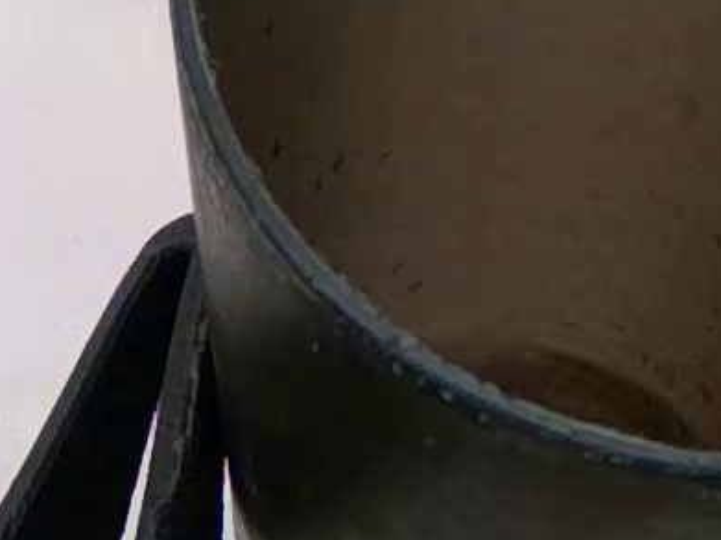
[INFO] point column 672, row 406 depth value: 7.0 inches
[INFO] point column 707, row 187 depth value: 6.1 inches
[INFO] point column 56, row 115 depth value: 10.7 inches
